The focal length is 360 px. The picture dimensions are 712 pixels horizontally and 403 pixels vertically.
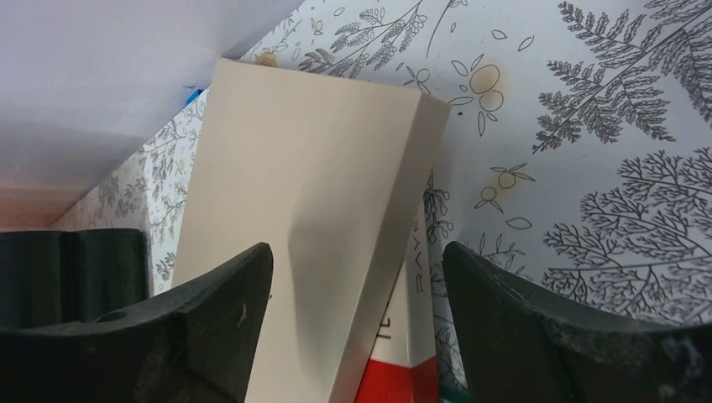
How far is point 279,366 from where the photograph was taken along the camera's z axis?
15.5cm

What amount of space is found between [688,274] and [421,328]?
8.8 centimetres

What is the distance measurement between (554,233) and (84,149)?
0.46m

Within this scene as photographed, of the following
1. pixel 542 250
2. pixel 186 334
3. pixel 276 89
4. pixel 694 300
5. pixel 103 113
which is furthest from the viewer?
pixel 103 113

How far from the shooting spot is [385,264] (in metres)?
0.14

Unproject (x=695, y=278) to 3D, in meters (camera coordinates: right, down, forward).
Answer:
(0.101, 0.022, 0.108)

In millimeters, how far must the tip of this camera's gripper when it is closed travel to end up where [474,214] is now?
51

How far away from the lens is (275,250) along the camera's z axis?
0.16 meters

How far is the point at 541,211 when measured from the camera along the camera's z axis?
0.14 meters

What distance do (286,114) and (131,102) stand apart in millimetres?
242

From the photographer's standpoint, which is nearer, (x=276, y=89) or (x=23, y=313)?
(x=276, y=89)

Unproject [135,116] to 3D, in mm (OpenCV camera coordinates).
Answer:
(-215, -86, 346)

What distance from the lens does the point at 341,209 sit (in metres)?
0.14

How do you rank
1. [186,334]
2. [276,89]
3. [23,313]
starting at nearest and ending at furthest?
[186,334], [276,89], [23,313]

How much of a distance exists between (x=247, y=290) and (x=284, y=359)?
5.3 centimetres

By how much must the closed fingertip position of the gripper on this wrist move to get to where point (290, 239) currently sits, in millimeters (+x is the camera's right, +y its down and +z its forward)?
(-28, -4, 4)

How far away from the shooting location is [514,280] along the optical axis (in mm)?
98

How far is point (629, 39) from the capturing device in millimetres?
119

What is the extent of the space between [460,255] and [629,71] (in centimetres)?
8.3

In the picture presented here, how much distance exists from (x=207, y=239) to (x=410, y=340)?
11.8cm

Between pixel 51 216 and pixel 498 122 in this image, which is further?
pixel 51 216

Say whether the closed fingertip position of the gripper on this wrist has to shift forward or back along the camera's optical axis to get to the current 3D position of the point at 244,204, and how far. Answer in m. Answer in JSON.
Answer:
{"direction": "forward", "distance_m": 0.025}

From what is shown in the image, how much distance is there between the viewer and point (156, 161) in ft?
1.20

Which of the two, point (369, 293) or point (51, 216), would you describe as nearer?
point (369, 293)

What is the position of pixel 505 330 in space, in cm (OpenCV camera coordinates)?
(3.5, 3.0, 8.7)

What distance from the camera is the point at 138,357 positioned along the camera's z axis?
0.06 meters

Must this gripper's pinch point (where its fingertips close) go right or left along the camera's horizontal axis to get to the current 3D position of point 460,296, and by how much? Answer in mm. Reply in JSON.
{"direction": "right", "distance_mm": 35}
